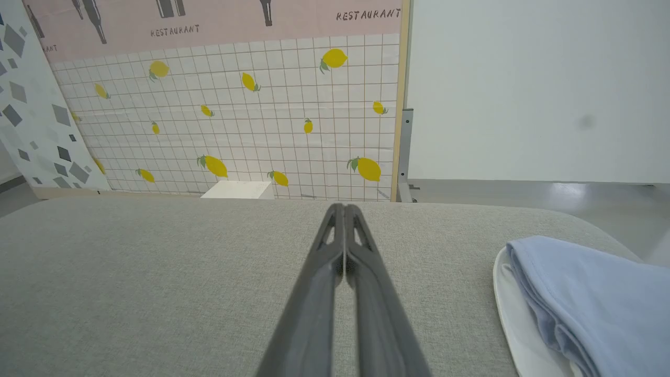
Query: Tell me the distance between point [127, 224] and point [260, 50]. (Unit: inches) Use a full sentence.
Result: The 3D distance between point [127, 224] and point [260, 50] comes to 24.4 inches.
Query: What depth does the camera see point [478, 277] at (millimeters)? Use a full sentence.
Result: Relative to the camera, point [478, 277] sits at a depth of 271 millimeters.
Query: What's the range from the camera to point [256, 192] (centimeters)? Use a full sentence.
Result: Point [256, 192] is at a depth of 93.5 centimeters.
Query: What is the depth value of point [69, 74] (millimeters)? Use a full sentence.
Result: Point [69, 74] sits 906 millimeters from the camera.
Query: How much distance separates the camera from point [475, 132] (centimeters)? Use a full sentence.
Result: Point [475, 132] appears at a camera distance of 95.1 centimeters.
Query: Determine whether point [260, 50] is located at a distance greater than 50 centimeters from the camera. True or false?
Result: true
